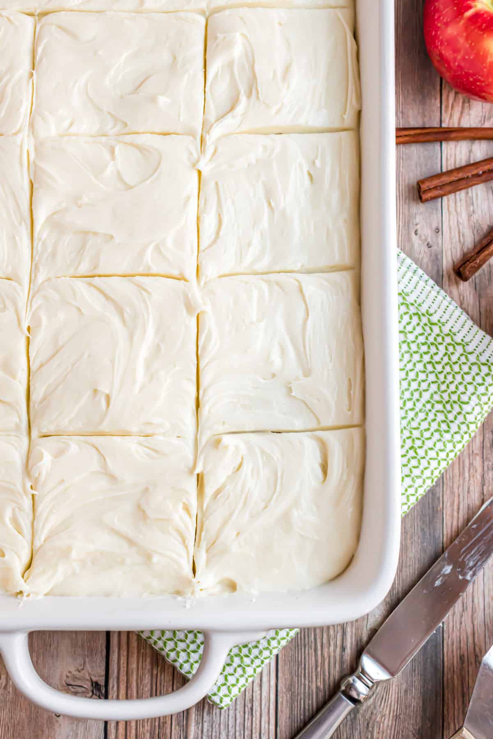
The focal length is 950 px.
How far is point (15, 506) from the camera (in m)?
0.415
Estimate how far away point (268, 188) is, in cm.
42.9
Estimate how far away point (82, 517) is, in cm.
41.3
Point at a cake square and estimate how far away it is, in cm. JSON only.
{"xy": [118, 73], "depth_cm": 43.8}
